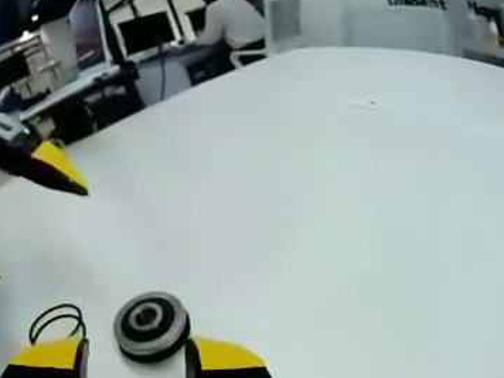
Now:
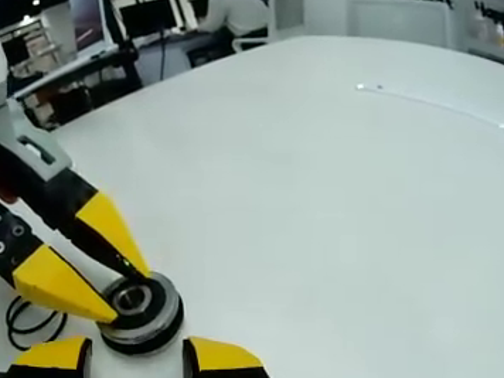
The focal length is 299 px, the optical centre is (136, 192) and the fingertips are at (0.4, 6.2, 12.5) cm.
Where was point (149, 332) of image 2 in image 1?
[160, 345]
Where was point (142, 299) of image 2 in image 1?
[154, 316]
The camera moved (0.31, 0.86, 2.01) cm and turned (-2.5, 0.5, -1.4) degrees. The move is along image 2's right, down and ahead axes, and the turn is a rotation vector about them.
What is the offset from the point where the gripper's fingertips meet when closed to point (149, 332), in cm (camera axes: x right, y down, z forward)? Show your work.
Same point in image 1: (160, 345)
Lens distortion: too large to triangulate
Estimated depth ~ 12.0 cm
Right of the camera ~ 0.6 cm
Down from the camera ~ 6.1 cm
Offset = (right, down, depth) - fingertips = (0.6, 6.1, 12.0) - (0.4, 6.2, 12.5) = (0.2, -0.1, -0.5) cm
Is that point where the fingertips would close? yes
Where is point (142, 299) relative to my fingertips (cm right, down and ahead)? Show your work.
Same point in image 1: (154, 316)
Lens distortion: small
Without the rotation = (154, 316) rotated by (2.5, -0.5, 1.4) degrees = (148, 301)
Parallax in x = 148 - 142 = 6 px, too small to triangulate
Estimated depth ~ 13.3 cm
Right of the camera ~ 0.3 cm
Down from the camera ~ 5.0 cm
Offset = (right, down, depth) - fingertips = (0.3, 5.0, 13.3) - (0.4, 6.2, 12.5) = (-0.1, -1.2, 0.8) cm
Is that point where the fingertips would close? maybe
